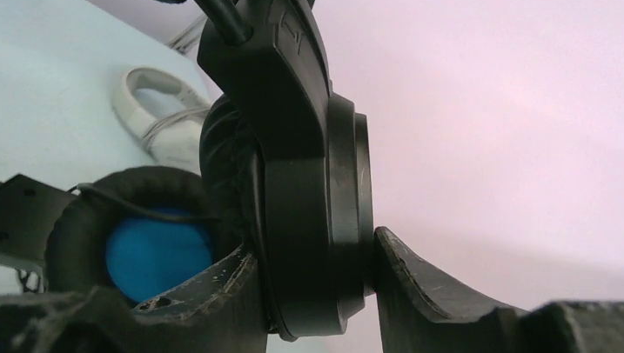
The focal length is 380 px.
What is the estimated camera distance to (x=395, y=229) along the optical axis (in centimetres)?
71.8

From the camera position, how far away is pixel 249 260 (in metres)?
0.106

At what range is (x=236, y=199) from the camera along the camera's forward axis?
0.395ft

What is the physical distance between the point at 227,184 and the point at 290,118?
0.033 metres

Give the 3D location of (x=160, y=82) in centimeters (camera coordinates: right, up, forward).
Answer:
(-26.0, 16.2, 65.6)

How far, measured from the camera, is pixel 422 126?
0.720m

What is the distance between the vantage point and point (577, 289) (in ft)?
1.969

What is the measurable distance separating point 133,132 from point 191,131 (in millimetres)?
84

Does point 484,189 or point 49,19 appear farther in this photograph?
point 484,189

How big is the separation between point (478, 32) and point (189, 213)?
2.251 ft

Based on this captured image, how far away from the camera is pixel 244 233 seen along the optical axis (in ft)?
0.393

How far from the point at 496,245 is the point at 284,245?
25.39 inches

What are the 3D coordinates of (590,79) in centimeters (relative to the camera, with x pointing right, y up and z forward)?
(47.3, 16.5, 61.9)

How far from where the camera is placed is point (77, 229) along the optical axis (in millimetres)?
171

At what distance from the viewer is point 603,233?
596 millimetres

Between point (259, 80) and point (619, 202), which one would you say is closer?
point (259, 80)

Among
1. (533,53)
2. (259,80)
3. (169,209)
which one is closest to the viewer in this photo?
(259,80)

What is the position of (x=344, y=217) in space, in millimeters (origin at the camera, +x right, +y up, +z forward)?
(10, -13, 113)

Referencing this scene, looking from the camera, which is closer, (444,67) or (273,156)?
(273,156)

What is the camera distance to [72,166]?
1.496ft

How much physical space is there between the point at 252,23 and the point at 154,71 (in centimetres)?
61.5

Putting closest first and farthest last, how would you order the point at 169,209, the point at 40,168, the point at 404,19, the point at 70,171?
1. the point at 169,209
2. the point at 40,168
3. the point at 70,171
4. the point at 404,19

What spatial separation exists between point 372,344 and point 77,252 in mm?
654
